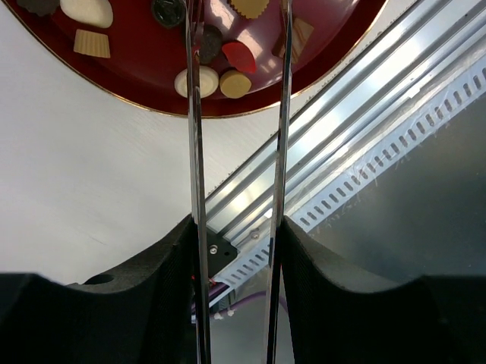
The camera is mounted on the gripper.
Q1. With the least rotation, the arm should get the red plate near (146, 62) off the edge of the image. Should the camera yaw right or left?
[A] right
[B] left
A1. A

Q2. Which way should the camera turn, left or right, for the red plate near (146, 62) to still be visible after whatever is at the centre of the current view has left the frame?
[A] left
[B] right
A2. A

